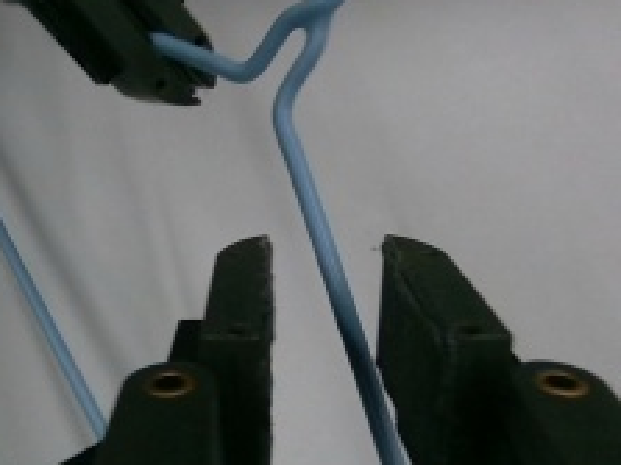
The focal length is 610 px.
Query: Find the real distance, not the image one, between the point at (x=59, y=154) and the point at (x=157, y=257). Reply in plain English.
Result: Around 6.1 centimeters, point to point.
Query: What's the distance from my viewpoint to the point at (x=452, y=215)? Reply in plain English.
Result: The camera is 23.8 centimeters from the point at (x=452, y=215).
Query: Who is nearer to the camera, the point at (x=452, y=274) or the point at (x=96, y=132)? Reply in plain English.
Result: Closer: the point at (x=452, y=274)
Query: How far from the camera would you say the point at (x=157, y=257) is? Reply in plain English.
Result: The point at (x=157, y=257) sits about 21.1 centimeters away.
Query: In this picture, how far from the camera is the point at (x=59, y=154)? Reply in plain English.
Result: It's about 22.9 centimeters away.
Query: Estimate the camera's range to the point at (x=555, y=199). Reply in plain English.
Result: Maybe 24.9 centimeters.
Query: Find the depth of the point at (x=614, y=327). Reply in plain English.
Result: Close to 22.1 centimeters.
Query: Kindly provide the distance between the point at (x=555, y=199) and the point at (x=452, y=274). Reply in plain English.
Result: The distance is about 17.7 centimeters.
